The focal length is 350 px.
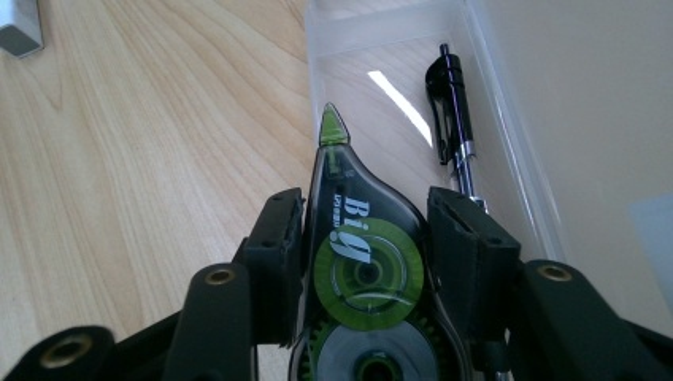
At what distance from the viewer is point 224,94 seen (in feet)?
0.576

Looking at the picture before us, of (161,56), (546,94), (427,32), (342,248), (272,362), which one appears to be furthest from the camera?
(161,56)

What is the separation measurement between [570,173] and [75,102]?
0.813 ft

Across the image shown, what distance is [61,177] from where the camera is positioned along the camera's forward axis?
17.4 cm

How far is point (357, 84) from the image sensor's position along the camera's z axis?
6.50 inches

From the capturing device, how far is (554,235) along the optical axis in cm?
12.9

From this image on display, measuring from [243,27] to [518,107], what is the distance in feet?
0.480

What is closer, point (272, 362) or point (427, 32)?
point (272, 362)

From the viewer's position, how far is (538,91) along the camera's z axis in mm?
150

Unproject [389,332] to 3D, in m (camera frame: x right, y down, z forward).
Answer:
(0.013, 0.033, 0.081)

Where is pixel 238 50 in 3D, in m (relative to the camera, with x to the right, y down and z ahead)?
(-0.052, -0.076, 0.184)

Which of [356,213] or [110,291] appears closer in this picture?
[356,213]

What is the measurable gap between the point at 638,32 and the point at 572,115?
5.2cm

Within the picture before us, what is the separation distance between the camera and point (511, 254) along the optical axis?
0.069 metres

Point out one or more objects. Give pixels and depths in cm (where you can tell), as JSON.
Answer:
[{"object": "correction tape dispenser", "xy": [356, 238], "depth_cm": 8.6}, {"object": "black pen", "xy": [449, 102], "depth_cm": 14.4}, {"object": "open clear plastic case", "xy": [380, 27]}]

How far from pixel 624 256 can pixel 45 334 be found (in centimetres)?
23.2

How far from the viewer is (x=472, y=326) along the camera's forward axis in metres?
0.073

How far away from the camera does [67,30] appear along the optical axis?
0.211 metres
